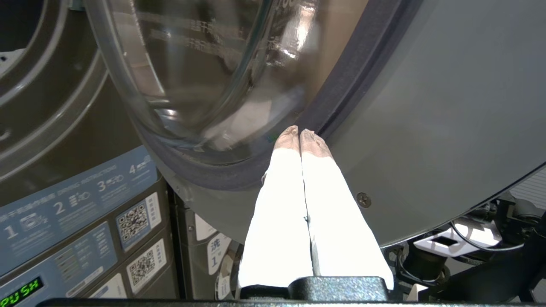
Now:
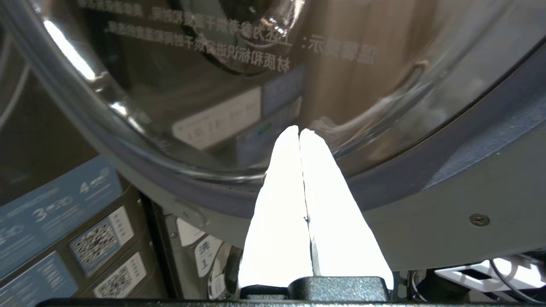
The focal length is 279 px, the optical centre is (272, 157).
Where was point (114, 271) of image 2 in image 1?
[143, 253]
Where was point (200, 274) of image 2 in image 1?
[210, 272]
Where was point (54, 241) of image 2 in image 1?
[107, 212]
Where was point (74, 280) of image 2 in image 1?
[115, 252]
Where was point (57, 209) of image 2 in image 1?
[113, 184]
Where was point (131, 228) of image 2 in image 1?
[159, 214]
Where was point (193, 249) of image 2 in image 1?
[206, 244]
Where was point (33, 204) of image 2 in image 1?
[98, 176]
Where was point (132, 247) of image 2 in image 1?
[158, 232]
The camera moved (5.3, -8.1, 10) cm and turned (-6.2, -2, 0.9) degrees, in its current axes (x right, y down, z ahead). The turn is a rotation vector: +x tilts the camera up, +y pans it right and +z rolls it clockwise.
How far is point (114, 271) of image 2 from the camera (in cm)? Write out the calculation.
Same point in image 1: (143, 253)
Lens distortion: small
Without the rotation = (143, 253) rotated by (6.2, 2, -0.9) degrees = (160, 221)
Parallax in y = 221 − 271 = -50 px
Pixels from centre = 221 − 157 = 64 px
Depth = (focal length × move down − pixels from centre × move ahead) ÷ parallax = (279 × (-8.1) − 64 × 10) ÷ (-50) = (-2259.9 − 640) ÷ (-50) = -2899.9 ÷ (-50) = 58.0 cm
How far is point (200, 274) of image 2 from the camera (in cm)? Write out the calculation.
Same point in image 1: (210, 272)
Lens distortion: small
Without the rotation = (210, 272) rotated by (6.2, 2, -0.9) degrees = (224, 238)
Parallax in y = 238 − 274 = -36 px
Pixels from centre = 238 − 157 = 81 px
Depth = (focal length × move down − pixels from centre × move ahead) ÷ parallax = (279 × (-8.1) − 81 × 10) ÷ (-36) = (-2259.9 − 810) ÷ (-36) = -3069.9 ÷ (-36) = 85.3 cm
